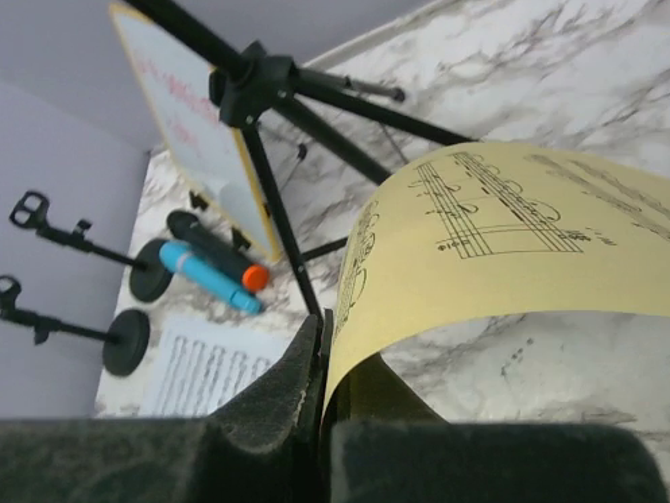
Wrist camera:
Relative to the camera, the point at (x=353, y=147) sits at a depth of forty-three centimetres.
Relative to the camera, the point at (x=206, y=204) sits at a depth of eighty-six centimetres.
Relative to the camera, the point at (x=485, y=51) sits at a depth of sixty centimetres.
